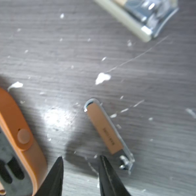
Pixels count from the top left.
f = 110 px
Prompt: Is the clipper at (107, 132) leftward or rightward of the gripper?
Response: From what I can see, right.

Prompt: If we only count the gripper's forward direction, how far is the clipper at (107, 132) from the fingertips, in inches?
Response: Roughly 0.2 inches.

